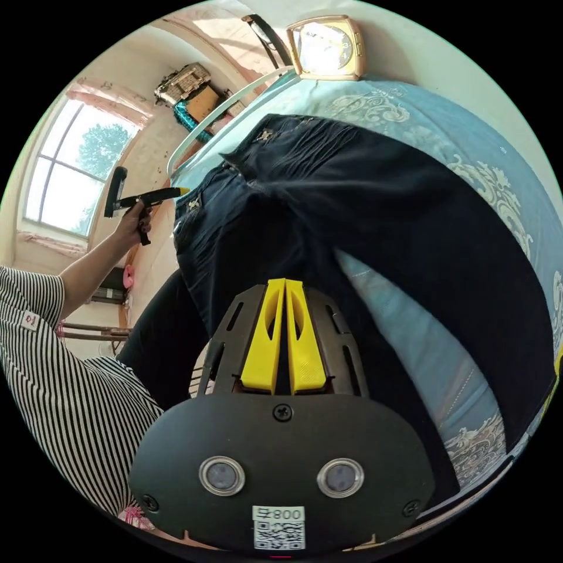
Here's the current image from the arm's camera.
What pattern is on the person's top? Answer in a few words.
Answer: Black and white stripes
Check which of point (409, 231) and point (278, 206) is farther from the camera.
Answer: point (278, 206)
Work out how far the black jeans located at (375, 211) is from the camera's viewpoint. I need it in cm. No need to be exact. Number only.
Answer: 21
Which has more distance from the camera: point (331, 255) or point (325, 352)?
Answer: point (331, 255)
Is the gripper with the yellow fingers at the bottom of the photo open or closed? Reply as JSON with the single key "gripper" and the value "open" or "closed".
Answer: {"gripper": "closed"}
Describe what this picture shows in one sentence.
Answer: A fisheye view shows a black gripper with yellow fingers over dark trousers laid on a light blue bed cover, with a person holding another device near a window.
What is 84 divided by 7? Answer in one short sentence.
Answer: 84 divided by 7 is 12.
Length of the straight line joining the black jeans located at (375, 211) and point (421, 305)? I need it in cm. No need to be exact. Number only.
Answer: 15
